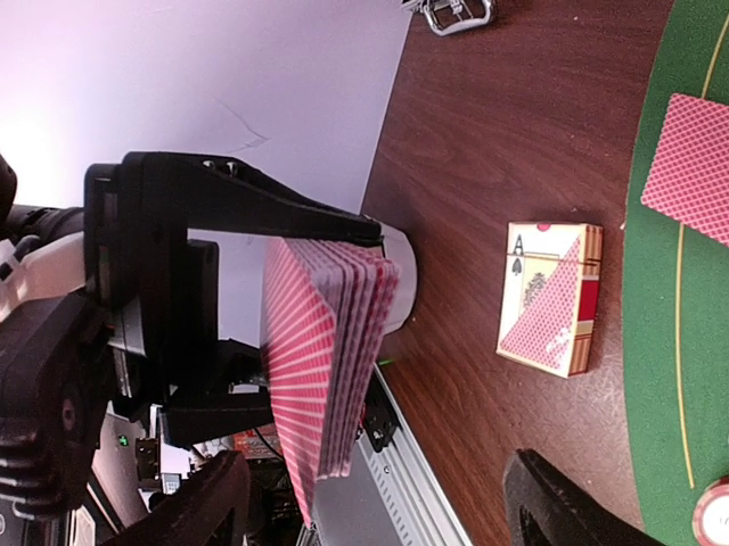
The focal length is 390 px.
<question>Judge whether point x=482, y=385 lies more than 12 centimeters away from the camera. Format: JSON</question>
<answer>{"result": true}</answer>
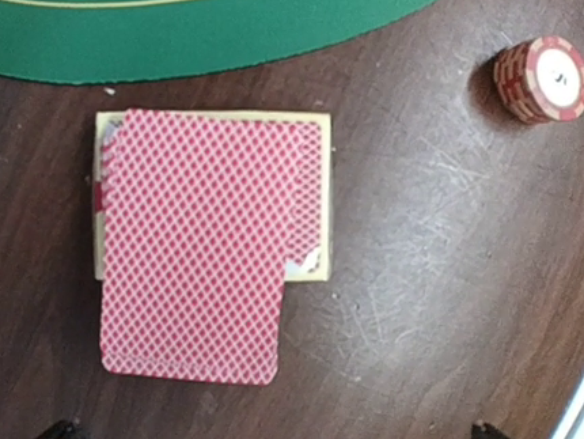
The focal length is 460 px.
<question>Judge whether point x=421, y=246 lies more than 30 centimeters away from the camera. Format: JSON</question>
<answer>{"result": false}</answer>
